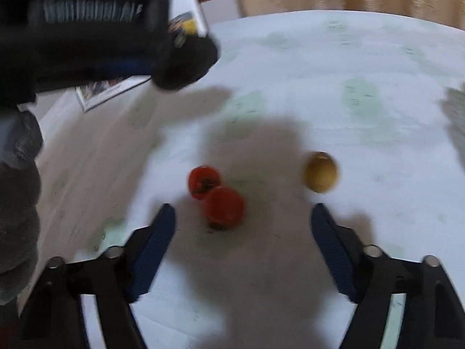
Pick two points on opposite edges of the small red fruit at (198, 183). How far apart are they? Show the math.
True size ≈ 2.5 cm
Opposite edges: (189, 191), (215, 170)
Size in the image = √((215 − 189)² + (191 − 170)²) = 33 px
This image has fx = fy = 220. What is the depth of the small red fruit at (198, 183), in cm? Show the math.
Depth = focal length × true size ÷ size in the image = 220 × 2.5 ÷ 33 = 16.7 cm
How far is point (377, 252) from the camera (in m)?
0.067
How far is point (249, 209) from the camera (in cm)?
15.4
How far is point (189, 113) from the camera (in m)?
0.254
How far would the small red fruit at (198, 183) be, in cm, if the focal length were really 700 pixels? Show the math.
Depth = focal length × true size ÷ size in the image = 700 × 2.5 ÷ 33 = 53.0 cm
